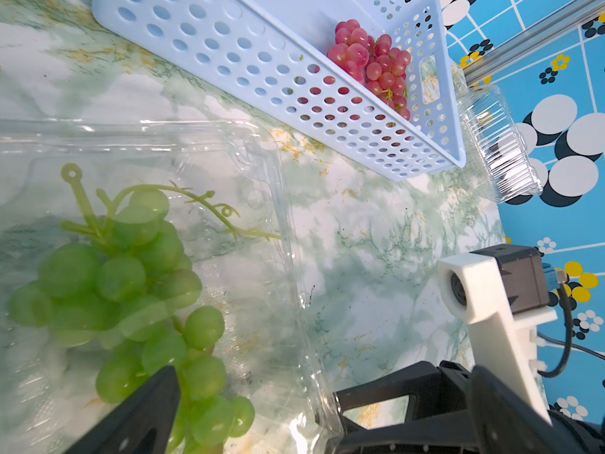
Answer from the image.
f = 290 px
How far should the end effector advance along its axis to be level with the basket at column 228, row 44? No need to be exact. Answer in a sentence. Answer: The fingertips would come level with the basket at column 228, row 44 after a forward move of 0.15 m.
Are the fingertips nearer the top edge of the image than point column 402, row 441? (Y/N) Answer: Y.
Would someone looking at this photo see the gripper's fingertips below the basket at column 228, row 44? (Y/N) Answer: Y.
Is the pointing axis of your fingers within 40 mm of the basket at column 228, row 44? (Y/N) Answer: N
